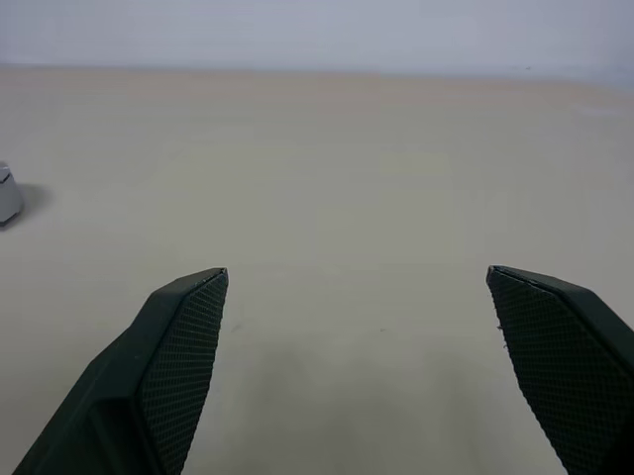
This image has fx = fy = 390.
Q: how far is pixel (154,433) from pixel (161,448) in real life
(Unit: centimeters) Tell me briefly.
A: Approximately 0.4 cm.
Q: how far is pixel (177,424) from pixel (600,376) in real life
(Unit: centimeters) Tell me briefly.
A: Approximately 7.3 cm.
Q: how far is pixel (304,395) from pixel (191,366) in real life
(Unit: centimeters) Tell me briefly.
A: Approximately 5.8 cm.
